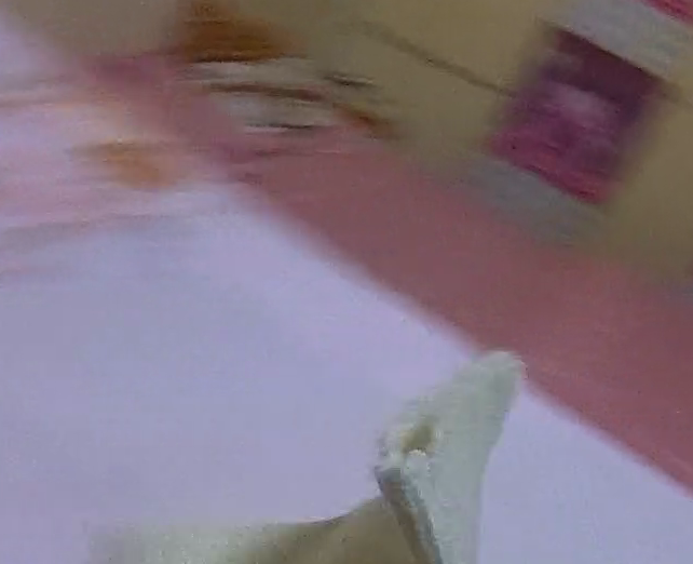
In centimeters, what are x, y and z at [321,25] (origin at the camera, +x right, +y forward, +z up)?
(-8.7, 226.6, 75.4)

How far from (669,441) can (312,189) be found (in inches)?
29.69

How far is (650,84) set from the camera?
2.19 metres

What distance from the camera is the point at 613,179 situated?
2.30 meters

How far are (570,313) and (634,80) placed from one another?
122.4cm

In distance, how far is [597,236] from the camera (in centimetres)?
234.7

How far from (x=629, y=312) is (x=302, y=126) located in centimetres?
81.5

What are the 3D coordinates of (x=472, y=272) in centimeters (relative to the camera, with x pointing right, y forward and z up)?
(21.3, 135.6, 1.7)

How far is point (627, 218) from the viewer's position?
7.552 feet

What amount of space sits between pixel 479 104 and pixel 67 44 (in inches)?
54.49

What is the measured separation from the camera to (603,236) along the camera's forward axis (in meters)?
2.34

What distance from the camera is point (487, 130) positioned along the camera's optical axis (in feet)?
7.91

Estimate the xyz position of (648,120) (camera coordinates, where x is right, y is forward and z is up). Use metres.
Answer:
(0.869, 2.215, 0.501)

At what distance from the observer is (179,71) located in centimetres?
159.7

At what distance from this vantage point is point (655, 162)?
7.328 feet

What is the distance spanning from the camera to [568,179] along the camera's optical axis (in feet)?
7.70

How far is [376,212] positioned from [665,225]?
1.21 meters
